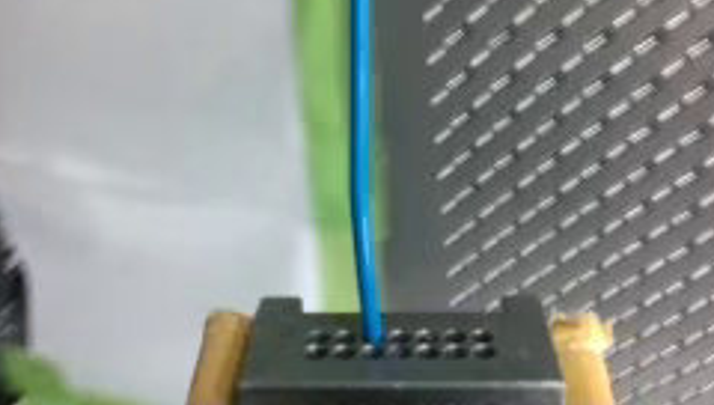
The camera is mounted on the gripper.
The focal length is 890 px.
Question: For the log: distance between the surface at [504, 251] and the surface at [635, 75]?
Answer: 11.8 cm

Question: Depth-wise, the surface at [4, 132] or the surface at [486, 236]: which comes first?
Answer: the surface at [486, 236]

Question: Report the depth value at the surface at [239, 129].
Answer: 47.2 cm

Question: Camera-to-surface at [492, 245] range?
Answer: 44.5 cm

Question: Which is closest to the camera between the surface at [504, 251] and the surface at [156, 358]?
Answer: the surface at [504, 251]

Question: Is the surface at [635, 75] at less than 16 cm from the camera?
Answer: no

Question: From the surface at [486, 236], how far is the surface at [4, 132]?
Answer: 31.9 cm

